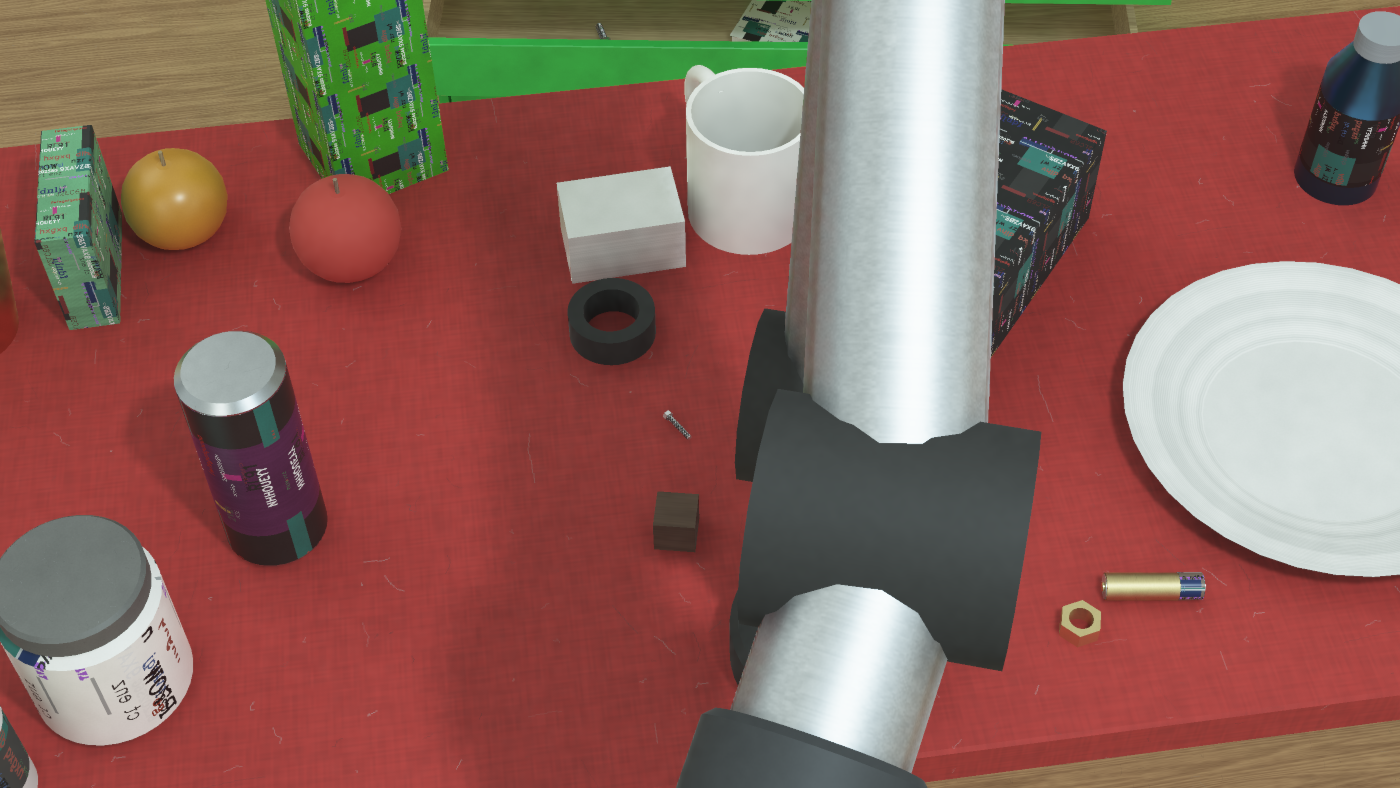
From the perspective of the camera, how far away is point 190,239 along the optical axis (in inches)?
44.38

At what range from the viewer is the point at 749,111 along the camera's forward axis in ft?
3.78

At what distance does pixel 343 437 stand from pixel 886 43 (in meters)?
0.56

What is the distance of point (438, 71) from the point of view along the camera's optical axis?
6.591 feet

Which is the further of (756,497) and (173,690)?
(173,690)

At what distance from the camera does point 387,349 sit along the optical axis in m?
1.10

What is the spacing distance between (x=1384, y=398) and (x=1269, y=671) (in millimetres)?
196

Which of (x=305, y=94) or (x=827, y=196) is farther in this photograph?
(x=305, y=94)

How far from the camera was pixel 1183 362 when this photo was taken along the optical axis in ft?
3.52

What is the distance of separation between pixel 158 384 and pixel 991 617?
66.0cm

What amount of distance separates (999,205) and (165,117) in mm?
1477

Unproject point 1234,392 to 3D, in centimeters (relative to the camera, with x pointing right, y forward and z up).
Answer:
(29.6, 106.9, 0.1)

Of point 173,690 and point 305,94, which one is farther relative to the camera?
point 305,94

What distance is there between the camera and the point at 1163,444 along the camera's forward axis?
1032 millimetres

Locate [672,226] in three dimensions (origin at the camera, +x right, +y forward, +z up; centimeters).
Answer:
(-1.6, 111.1, 9.6)

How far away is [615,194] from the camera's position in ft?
3.69

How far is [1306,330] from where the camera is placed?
43.07 inches
